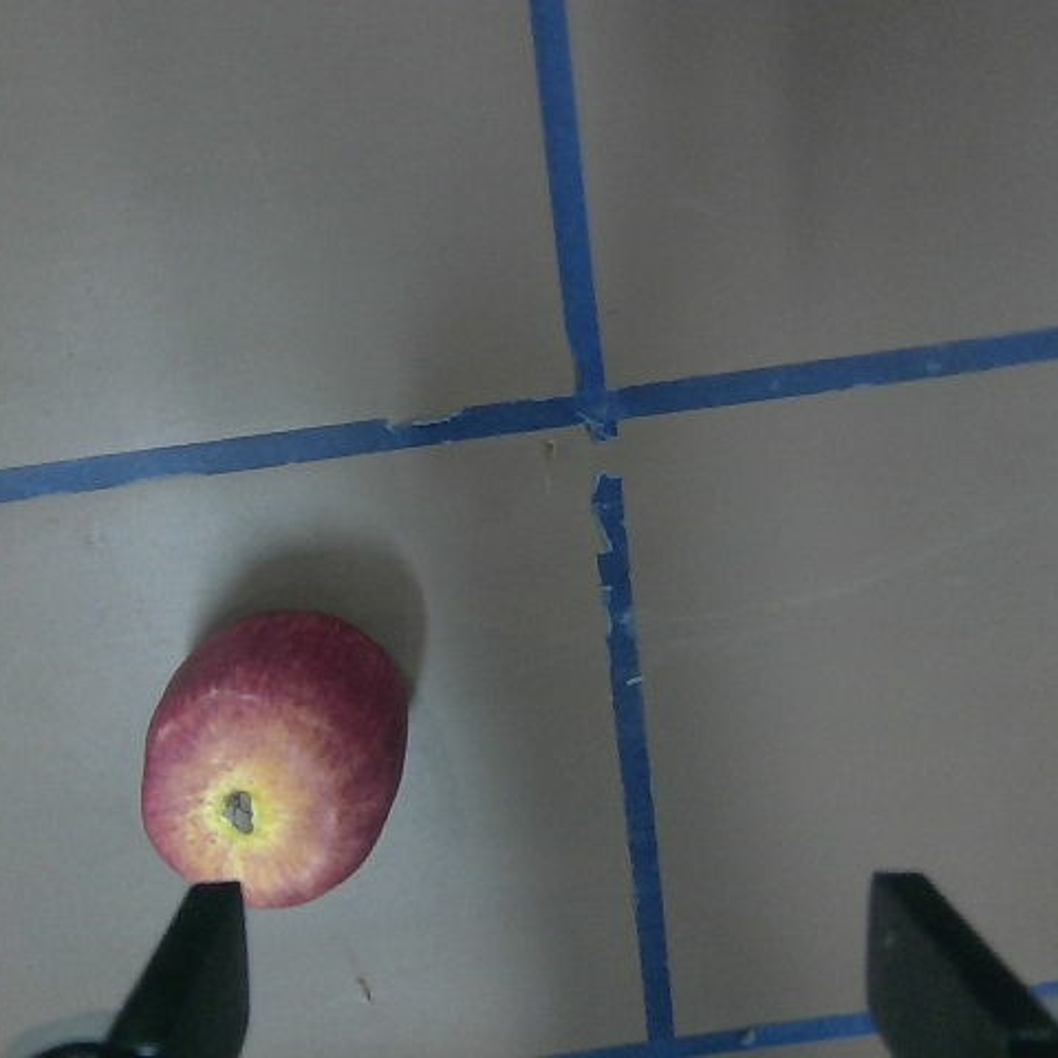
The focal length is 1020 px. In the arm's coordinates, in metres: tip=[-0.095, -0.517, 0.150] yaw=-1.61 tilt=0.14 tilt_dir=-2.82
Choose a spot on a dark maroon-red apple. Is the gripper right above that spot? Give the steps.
Dark maroon-red apple: at (276, 739)
Going straight down, the gripper lands at: (487, 589)
Error right in the picture ≈ -0.058 m
Error up in the picture ≈ -0.019 m
Picture right, in the arm's axes = (cos(yaw), sin(yaw)) = (cos(-1.61), sin(-1.61)) = (-0.039, -0.999)
Picture up, in the arm's axes = (-sin(yaw), cos(yaw)) = (0.999, -0.039)
Move = error right × picture right + error up × picture up = -0.058 × (-0.039, -0.999) + (-0.019) × (0.999, -0.039) = (-0.017, 0.059) m
New position = tip + move = (-0.095, -0.517) + (-0.017, 0.059) = (-0.112, -0.458) m
Length of the move = √((-0.017)² + 0.059²) = 0.061 m
Lined up (within 0.02 m)? 0.061 ≥ 0.02, so no
